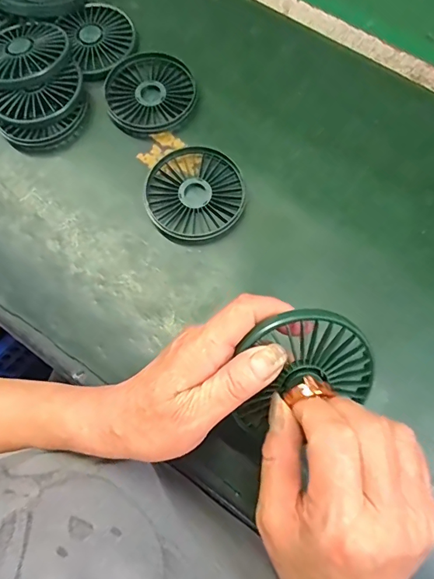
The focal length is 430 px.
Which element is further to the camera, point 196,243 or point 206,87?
point 206,87

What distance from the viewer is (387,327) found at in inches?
13.79

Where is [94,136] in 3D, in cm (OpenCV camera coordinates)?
(-11.6, -14.4, 39.3)

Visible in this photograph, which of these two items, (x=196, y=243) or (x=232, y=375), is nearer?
(x=232, y=375)

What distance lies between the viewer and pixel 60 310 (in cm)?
34.7

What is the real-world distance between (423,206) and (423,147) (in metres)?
0.056

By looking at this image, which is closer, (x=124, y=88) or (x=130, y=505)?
(x=130, y=505)

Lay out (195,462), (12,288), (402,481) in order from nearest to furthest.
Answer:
1. (402,481)
2. (195,462)
3. (12,288)

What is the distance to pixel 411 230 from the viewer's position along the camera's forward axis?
0.371m

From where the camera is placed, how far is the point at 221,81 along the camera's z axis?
0.405m

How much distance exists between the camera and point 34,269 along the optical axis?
1.177 ft

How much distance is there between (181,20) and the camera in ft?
1.401

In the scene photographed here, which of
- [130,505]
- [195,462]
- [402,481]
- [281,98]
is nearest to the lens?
[402,481]

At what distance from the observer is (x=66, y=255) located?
1.191 feet

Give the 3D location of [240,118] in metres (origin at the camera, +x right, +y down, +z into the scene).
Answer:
(0.022, -0.161, 0.396)

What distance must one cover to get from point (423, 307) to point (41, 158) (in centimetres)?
36.2

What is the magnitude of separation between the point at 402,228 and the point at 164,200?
209mm

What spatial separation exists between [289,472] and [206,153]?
0.897 ft

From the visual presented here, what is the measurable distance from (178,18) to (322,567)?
1.557ft

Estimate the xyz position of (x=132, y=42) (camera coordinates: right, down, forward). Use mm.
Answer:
(-83, -242, 405)

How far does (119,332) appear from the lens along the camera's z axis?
0.348 meters

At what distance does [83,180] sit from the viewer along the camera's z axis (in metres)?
0.382

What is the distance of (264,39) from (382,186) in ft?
0.616
